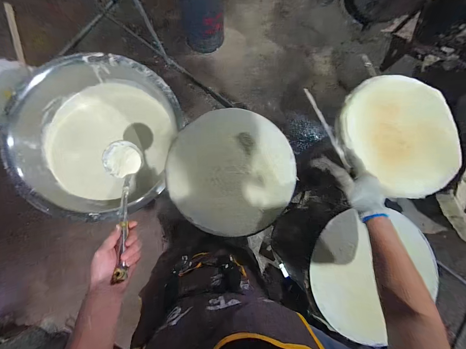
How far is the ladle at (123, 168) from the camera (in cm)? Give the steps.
Edge pixels: (122, 140), (122, 282)
Real size: about 30.8 cm
Apparent size = 282 - 140 = 142 px
Focal length: about 200 px
Distance from the camera = focal length * real size / apparent size = 200 * 30.8 / 142 = 43.4 cm
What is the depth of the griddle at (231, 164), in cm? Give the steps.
Edge pixels: (165, 172), (296, 172)
Real size: about 39.2 cm
Apparent size = 296 - 165 = 131 px
Distance from the camera = focal length * real size / apparent size = 200 * 39.2 / 131 = 59.8 cm
